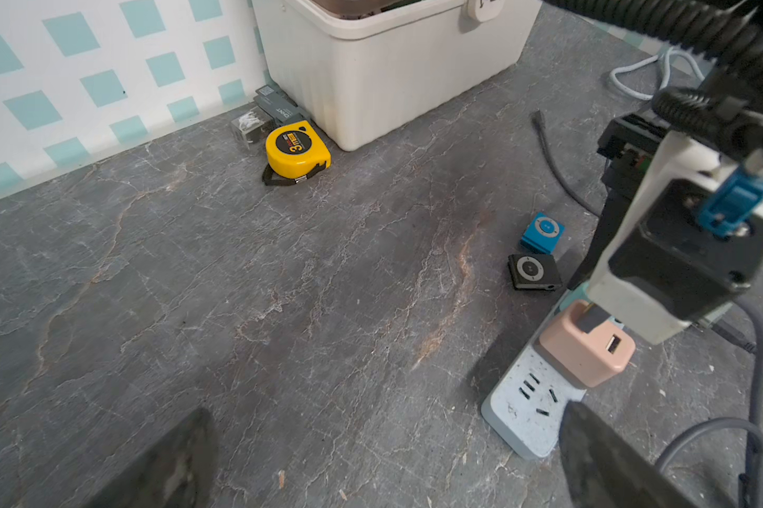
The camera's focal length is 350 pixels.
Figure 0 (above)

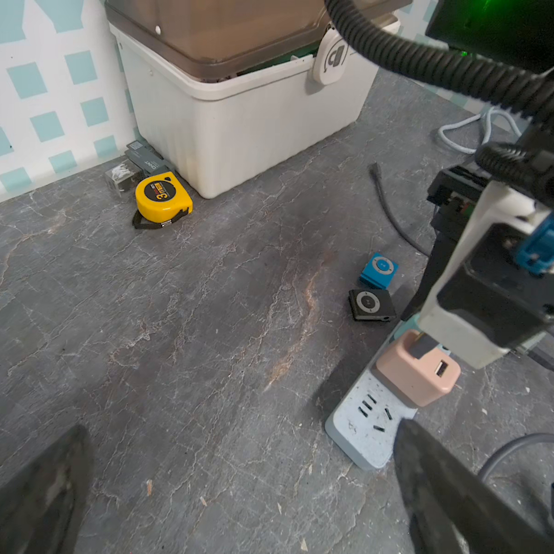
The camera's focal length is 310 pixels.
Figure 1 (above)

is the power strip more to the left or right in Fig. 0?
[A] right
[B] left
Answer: A
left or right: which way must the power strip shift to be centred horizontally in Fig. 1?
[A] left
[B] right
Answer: A
